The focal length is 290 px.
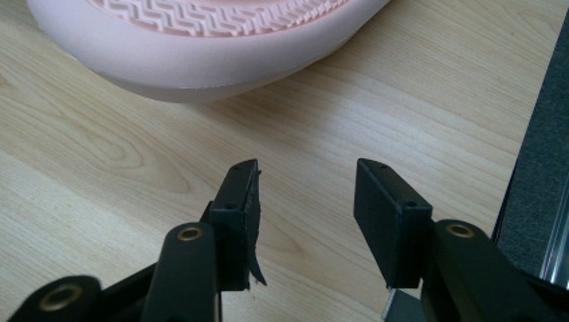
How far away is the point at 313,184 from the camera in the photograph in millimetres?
188

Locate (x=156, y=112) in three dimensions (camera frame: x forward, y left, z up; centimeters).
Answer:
(20.0, 8.8, 3.4)

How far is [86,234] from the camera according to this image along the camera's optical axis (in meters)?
0.180

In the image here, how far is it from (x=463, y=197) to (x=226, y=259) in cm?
17.1

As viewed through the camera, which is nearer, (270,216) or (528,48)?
(270,216)

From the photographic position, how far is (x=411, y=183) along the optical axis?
18.9 centimetres

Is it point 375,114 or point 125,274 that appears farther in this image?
point 375,114

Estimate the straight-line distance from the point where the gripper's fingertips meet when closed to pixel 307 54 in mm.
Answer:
51

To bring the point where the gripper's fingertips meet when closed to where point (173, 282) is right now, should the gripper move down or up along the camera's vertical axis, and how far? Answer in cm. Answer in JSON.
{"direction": "down", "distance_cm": 1.6}

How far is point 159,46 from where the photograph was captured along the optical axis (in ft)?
0.315

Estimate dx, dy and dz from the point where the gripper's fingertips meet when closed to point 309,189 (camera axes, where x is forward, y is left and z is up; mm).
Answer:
(75, -7, -12)

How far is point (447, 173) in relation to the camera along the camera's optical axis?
0.190m

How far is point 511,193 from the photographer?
0.812 metres

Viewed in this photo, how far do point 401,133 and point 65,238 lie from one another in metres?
0.226

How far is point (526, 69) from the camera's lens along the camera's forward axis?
8.28 inches

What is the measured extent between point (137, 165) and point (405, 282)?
17.4cm

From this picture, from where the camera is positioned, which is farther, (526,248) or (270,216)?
(526,248)

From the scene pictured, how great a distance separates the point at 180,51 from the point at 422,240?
9.3 cm

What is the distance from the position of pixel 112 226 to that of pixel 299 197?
4.67 inches

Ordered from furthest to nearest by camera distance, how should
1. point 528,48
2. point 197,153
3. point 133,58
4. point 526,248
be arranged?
point 526,248 → point 528,48 → point 197,153 → point 133,58

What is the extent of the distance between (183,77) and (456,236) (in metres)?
0.094

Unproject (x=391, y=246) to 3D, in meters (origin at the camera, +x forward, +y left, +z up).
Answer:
(0.078, -0.029, -0.023)

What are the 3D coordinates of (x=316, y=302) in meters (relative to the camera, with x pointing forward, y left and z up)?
(0.170, -0.019, -0.083)

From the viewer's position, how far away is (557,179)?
82.5 centimetres

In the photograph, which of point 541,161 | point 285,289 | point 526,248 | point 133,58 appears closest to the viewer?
point 133,58

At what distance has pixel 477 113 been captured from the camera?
201 millimetres

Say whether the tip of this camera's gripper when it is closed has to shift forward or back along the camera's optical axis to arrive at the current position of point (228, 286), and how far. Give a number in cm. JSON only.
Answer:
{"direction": "back", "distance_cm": 3.5}
